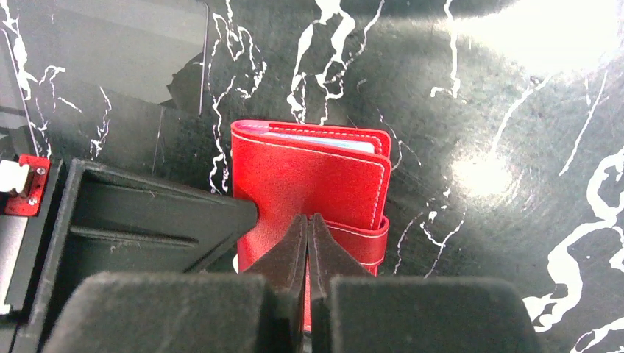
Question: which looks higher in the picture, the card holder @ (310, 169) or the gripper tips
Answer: the card holder @ (310, 169)

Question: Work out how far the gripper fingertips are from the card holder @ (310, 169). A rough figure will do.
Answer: 1 in

